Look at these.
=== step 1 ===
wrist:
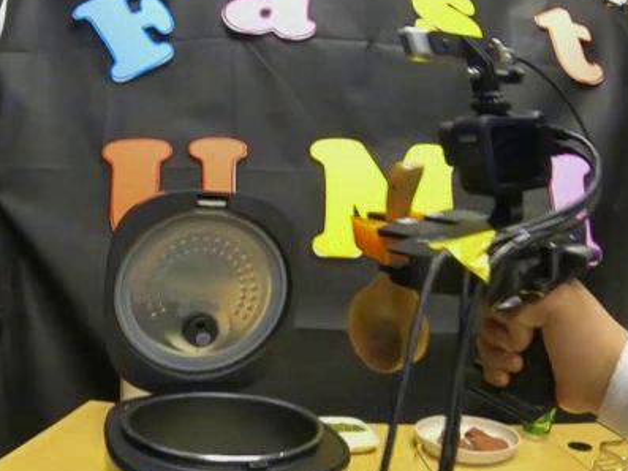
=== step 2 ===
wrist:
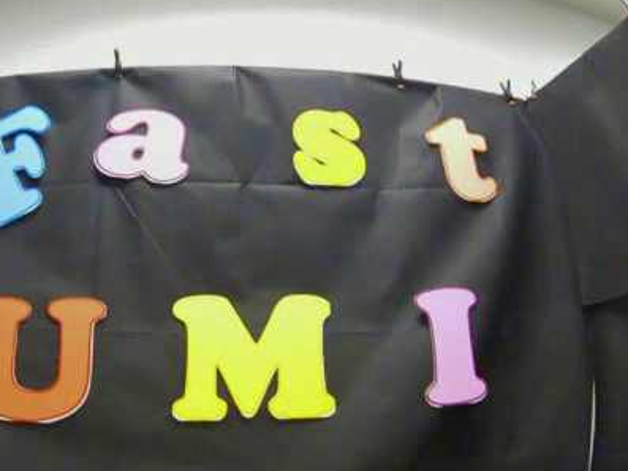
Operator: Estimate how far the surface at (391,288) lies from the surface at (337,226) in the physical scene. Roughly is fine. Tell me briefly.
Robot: They're about 201 mm apart.
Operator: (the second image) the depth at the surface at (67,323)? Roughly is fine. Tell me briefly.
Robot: About 927 mm.
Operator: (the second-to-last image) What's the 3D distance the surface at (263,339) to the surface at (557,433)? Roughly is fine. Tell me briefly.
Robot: It comes to 738 mm.
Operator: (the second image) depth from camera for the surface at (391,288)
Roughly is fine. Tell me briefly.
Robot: Close to 1150 mm.
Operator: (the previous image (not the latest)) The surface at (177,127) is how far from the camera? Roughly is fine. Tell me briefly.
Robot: Approximately 1085 mm.
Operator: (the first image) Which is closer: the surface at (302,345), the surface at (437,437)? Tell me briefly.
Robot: The surface at (437,437) is nearer the lens.
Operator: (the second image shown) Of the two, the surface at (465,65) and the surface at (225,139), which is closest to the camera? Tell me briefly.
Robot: Closer: the surface at (225,139)
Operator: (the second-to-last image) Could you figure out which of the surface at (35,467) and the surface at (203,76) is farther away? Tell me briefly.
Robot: I'd go with the surface at (203,76).
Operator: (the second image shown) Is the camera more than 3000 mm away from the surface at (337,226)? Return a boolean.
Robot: False
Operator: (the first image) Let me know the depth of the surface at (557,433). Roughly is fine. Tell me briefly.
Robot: Approximately 885 mm.
